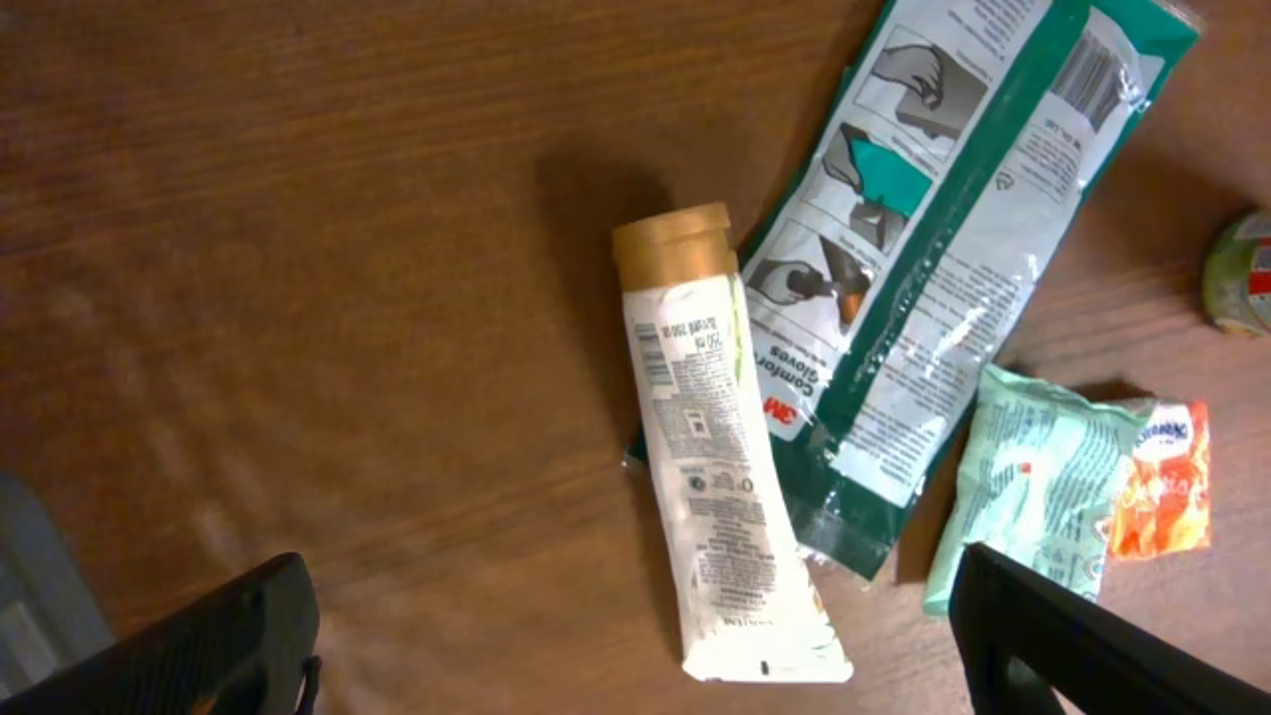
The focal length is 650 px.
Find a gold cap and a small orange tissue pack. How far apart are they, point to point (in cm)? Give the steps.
Gold cap: at (672, 251), depth ~ 23.9 cm
Small orange tissue pack: at (1162, 509), depth ~ 31.4 cm
Difference in the image plane ~ 27.1 cm
Depth difference = 31.4 - 23.9 = 7.5 cm
Straight-line distance = sqrt(difference in the image plane**2 + depth difference**2) = sqrt(27.1**2 + 7.5**2) = 28.1 cm
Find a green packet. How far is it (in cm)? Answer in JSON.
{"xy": [1043, 469], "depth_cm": 29.2}
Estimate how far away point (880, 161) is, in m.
0.280
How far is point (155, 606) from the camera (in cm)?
26.7
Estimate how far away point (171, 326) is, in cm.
25.7
